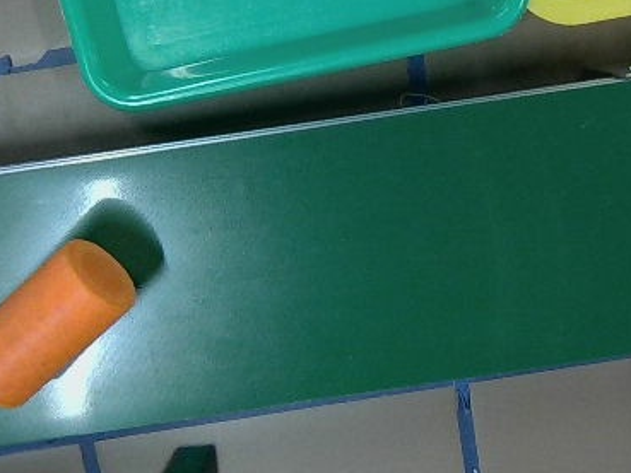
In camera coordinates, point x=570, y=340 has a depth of 422 mm.
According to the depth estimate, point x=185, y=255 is 427 mm from the camera.
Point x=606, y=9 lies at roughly 411 mm from the camera.
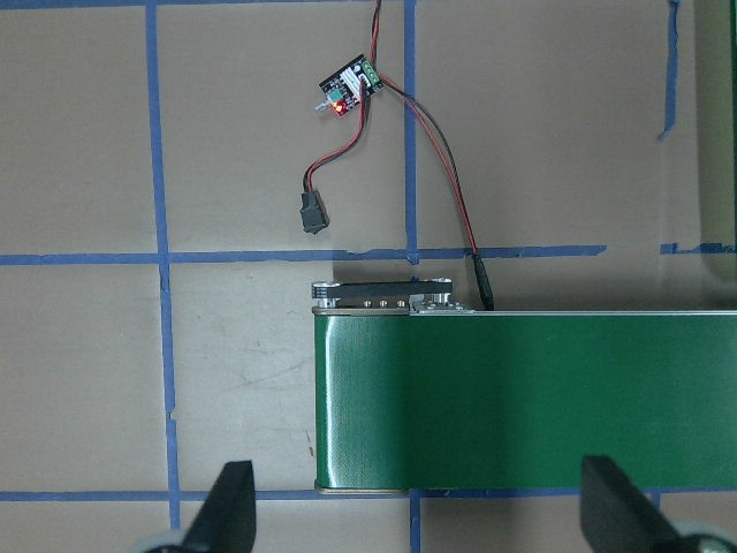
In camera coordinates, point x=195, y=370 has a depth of 524 mm.
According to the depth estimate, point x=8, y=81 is 500 mm from the camera.
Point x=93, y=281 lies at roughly 517 mm from the camera.
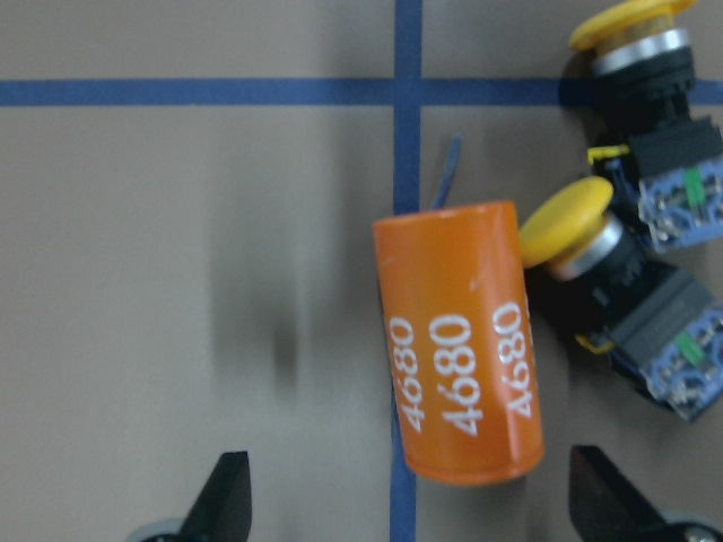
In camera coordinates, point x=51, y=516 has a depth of 208 mm.
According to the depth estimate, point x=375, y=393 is 201 mm from the camera.
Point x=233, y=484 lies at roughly 128 mm from the camera.
